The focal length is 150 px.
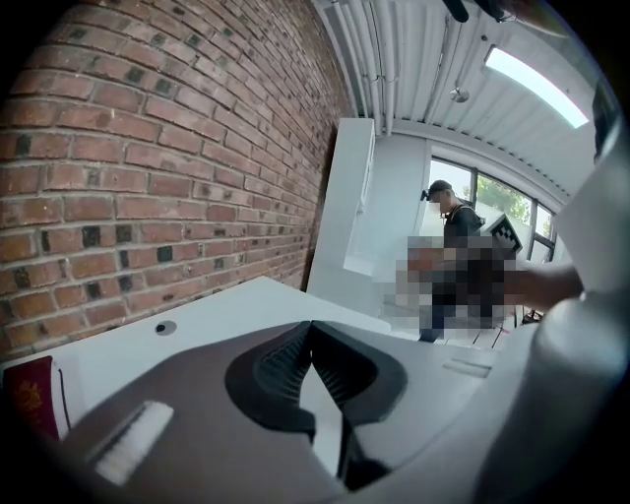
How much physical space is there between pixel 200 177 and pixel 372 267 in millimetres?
1340

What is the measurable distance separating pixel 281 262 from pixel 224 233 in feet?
1.396

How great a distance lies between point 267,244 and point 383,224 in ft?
6.165

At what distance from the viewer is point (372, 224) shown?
209.5cm

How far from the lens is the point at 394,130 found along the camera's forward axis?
5.773 ft

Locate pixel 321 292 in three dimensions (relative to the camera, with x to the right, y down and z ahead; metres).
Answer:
(0.069, 0.342, 1.165)

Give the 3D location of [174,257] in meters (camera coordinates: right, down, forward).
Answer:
(-0.375, 0.019, 0.318)

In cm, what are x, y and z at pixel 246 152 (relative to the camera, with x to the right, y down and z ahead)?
(-23.0, -34.4, 43.7)

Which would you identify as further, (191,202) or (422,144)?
(422,144)

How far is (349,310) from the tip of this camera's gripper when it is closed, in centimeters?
50.5

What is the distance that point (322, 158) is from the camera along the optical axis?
3.249 ft

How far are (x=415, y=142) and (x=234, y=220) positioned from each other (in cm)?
277.6

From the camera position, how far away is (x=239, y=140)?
39.4 centimetres

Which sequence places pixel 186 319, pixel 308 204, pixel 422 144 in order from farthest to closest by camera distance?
pixel 422 144
pixel 308 204
pixel 186 319

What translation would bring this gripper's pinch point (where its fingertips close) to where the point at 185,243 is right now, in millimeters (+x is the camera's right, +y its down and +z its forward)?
(-363, -72, 231)

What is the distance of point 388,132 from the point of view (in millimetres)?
1661

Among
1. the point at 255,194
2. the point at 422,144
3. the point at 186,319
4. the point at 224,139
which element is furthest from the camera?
the point at 422,144

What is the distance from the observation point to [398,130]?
1.738m

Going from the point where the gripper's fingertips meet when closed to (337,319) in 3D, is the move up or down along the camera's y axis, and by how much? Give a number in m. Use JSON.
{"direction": "down", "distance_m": 0.189}

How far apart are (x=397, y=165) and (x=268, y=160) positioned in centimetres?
218.5

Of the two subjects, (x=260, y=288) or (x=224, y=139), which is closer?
(x=224, y=139)

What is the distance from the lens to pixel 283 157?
2.027 feet

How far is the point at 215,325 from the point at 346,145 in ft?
4.196

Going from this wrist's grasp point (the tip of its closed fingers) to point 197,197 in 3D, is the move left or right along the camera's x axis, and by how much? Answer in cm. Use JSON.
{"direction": "left", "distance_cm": 32.8}

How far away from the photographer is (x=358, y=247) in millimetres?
2185

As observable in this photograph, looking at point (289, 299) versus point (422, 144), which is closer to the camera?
point (289, 299)

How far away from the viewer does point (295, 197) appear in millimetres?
819
